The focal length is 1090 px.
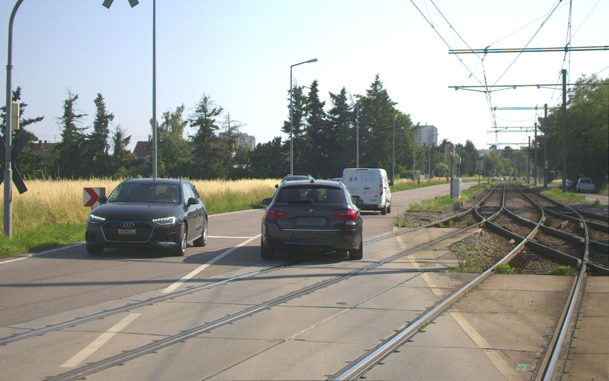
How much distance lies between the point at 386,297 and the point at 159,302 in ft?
9.33

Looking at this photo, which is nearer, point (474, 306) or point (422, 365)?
point (422, 365)

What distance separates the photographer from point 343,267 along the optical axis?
1816cm

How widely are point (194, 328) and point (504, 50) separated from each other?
4077 cm

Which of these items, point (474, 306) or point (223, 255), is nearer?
point (474, 306)

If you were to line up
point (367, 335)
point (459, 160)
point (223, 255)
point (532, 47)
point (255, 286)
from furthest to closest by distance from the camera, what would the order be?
point (459, 160) > point (532, 47) > point (223, 255) > point (255, 286) > point (367, 335)

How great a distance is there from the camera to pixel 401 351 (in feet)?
31.3

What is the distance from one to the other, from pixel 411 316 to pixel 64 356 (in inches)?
166

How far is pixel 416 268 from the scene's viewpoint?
58.9ft

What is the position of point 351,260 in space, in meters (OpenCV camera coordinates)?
(0.89, 1.32, 19.56)

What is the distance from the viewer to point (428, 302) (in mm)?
13268

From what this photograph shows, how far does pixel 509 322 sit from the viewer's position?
11.5m

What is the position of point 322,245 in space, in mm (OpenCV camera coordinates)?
(340, 998, 18684)

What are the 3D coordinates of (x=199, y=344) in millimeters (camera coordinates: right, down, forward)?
(-937, 1424, 9888)

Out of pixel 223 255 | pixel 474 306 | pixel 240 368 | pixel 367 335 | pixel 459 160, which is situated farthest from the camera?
pixel 459 160

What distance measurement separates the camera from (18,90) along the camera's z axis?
22401 mm

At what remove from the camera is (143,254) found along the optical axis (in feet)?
65.7

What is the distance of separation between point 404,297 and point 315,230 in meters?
5.04

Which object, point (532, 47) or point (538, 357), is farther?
point (532, 47)

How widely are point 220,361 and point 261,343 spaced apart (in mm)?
893

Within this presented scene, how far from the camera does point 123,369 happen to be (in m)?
8.60

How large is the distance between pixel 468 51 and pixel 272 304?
128ft

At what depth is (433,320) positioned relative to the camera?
37.8 ft
